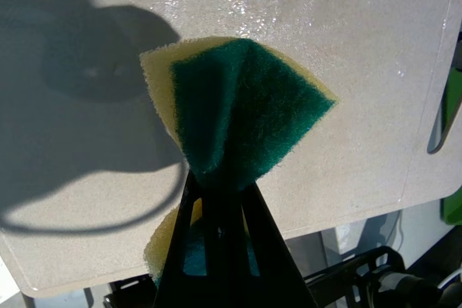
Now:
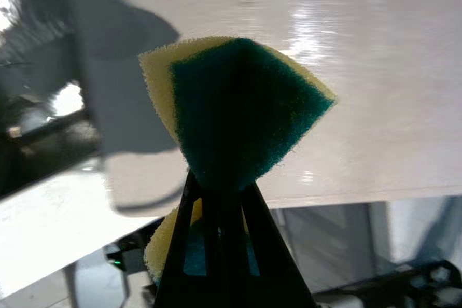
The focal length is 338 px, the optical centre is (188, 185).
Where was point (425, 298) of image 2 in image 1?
[370, 285]
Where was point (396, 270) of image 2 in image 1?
[343, 261]
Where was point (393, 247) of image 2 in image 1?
[340, 239]
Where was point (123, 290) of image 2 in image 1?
[86, 299]
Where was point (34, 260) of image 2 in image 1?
out of view
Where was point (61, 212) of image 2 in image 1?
out of view
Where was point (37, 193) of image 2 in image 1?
out of view
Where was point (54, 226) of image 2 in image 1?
out of view
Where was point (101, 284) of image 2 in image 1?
[61, 297]
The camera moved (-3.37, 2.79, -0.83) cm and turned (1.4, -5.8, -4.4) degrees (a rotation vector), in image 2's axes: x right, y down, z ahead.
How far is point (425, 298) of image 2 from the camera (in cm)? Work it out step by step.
In image 1: (370, 285)
Lens distortion: small
With the camera's turn undone = (370, 285) rotated by (-1.4, 5.8, 4.4) degrees = (409, 317)
Shift in y = 317 − 298 = 19 px
Pixels from centre = 317 − 185 = 132 px
Depth = (focal length × move down − pixels from centre × move ahead) / shift = (338 × 2.79 − 132 × (-0.83)) / 19 = (943.02 − (-109.56)) / 19 = 1052.58 / 19 = 55.4 cm
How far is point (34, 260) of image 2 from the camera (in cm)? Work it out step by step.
In image 1: out of view, so can't triangulate
Estimated depth ≈ 36.3 cm
